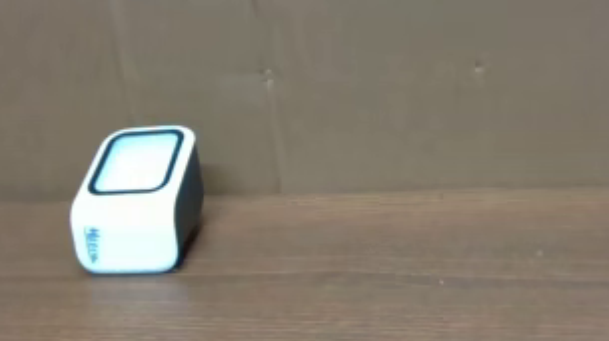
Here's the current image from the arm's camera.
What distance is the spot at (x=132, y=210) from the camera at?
Roughly 51.9 centimeters
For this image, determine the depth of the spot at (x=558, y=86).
Roughly 57.4 centimeters
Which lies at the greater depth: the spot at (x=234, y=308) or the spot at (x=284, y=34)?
The spot at (x=284, y=34)
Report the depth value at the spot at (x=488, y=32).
Roughly 57.0 centimeters
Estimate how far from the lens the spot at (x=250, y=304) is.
Roughly 47.6 centimeters
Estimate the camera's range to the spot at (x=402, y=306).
Roughly 45.2 centimeters
